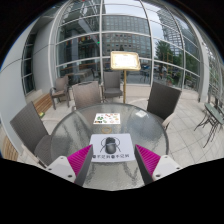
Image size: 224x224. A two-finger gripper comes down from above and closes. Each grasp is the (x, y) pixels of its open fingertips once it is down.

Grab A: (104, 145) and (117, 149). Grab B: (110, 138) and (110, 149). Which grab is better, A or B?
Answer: A

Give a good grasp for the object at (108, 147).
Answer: [[104, 145], [117, 145]]

